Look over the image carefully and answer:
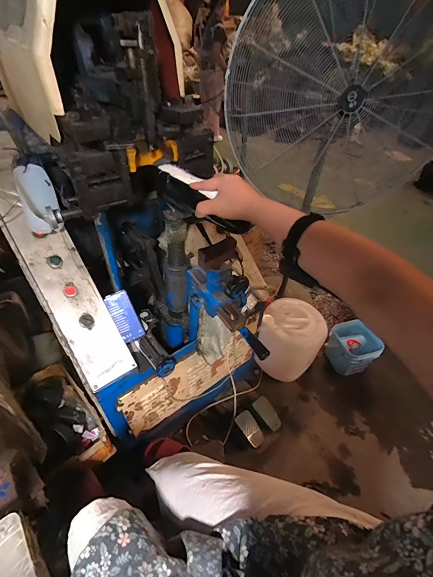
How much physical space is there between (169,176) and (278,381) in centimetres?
120.8

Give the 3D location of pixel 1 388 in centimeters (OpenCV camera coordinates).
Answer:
(-42.0, 19.5, 57.3)

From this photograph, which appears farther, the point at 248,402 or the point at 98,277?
the point at 248,402

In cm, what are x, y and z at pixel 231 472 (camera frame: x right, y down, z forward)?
(3.0, 37.8, 60.4)

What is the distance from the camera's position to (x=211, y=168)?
2.638 feet

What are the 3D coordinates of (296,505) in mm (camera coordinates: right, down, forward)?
(134, 362, 490)

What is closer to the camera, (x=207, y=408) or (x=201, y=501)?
(x=201, y=501)

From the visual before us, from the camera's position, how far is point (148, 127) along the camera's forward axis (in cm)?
60.9

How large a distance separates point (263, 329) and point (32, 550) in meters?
1.07

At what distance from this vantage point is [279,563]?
0.42 metres

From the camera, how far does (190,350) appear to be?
3.116ft

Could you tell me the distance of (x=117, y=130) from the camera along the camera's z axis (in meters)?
0.65

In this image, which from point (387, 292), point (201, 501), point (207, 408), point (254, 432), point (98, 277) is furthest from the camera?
point (207, 408)

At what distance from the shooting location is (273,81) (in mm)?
1040

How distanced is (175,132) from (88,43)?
23.9 centimetres

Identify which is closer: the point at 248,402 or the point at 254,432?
the point at 254,432

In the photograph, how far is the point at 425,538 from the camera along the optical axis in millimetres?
218

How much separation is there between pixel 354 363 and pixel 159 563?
129.1 centimetres

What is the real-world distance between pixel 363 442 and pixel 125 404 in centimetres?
108.9

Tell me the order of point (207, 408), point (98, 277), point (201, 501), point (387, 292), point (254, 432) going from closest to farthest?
point (387, 292), point (201, 501), point (98, 277), point (254, 432), point (207, 408)

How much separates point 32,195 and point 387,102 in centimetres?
105.7

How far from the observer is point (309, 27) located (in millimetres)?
900

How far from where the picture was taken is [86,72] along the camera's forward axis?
0.64 m
